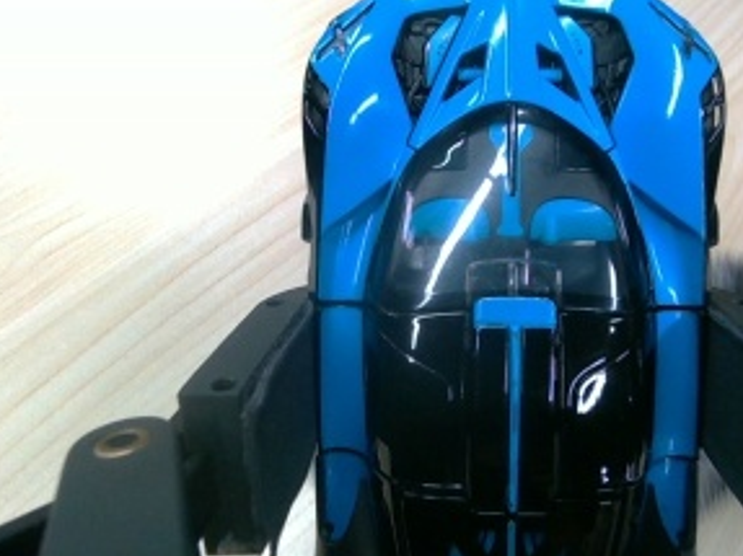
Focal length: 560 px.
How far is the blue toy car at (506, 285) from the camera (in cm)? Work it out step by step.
True size: about 5.6 cm
Edge pixels: (311, 285), (705, 285)
Apparent size = 705 - 311 = 394 px
Depth = focal length * true size / apparent size = 560 * 5.6 / 394 = 8.0 cm
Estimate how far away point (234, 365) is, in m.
0.07
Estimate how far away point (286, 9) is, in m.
0.31
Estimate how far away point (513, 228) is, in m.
0.08
